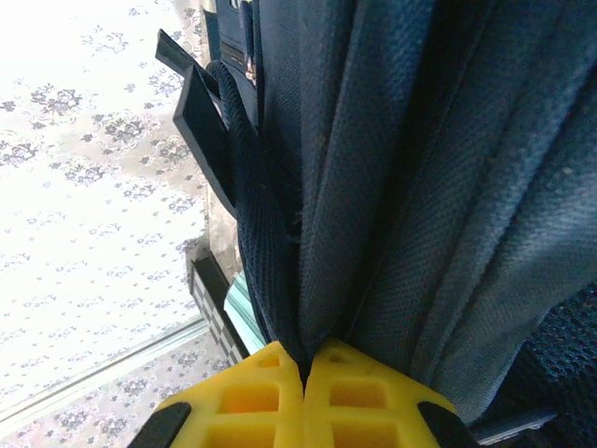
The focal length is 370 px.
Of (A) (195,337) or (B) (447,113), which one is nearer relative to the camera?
(B) (447,113)

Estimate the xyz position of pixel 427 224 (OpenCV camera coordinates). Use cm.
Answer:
(2.3, 0.0, 6.6)

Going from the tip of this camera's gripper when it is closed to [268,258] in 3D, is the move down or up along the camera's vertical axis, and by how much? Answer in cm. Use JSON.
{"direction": "up", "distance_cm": 2.8}

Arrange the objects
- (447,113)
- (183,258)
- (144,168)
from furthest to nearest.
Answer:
(183,258), (144,168), (447,113)

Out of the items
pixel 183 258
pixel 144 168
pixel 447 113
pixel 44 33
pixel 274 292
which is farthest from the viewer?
pixel 183 258

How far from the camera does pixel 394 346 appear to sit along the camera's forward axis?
8.1 cm

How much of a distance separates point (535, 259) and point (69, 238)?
2.084ft

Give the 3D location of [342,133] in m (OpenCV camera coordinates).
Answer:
(0.007, -0.016, 0.062)

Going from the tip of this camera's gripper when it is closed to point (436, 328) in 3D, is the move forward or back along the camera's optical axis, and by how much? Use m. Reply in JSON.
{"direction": "back", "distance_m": 0.020}

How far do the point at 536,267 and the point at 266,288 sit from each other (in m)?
0.05

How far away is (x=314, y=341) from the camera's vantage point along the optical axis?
0.273ft

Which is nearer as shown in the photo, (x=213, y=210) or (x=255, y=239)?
(x=255, y=239)

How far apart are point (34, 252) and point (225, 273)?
30.1 centimetres

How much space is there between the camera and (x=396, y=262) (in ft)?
0.24

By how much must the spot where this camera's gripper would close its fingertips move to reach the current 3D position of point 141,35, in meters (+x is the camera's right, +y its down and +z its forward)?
(-0.185, -0.255, 0.325)

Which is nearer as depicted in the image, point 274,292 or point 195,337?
point 274,292

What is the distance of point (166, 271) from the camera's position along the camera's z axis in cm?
75.0

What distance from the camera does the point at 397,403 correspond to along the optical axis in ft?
0.21

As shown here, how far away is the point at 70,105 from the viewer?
0.43 m

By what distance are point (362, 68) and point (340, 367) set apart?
0.06 metres

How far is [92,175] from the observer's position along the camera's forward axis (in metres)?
0.51

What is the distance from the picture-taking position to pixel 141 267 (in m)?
0.70

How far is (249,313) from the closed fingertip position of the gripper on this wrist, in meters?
0.42

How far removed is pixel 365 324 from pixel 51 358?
2.828ft

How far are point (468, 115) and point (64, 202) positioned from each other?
578 mm

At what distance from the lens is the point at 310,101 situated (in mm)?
67

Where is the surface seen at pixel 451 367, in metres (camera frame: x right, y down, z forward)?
(0.034, 0.032, 0.080)
